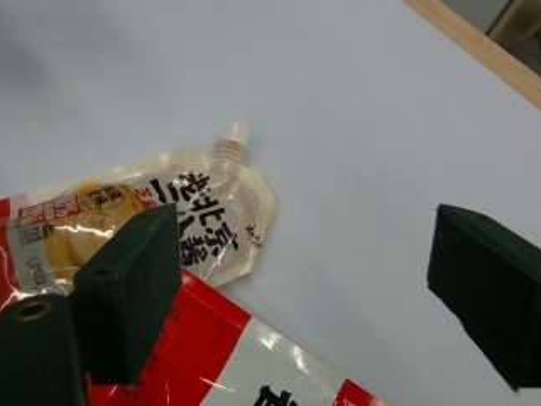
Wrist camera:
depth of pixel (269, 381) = 7 in
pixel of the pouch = (105, 215)
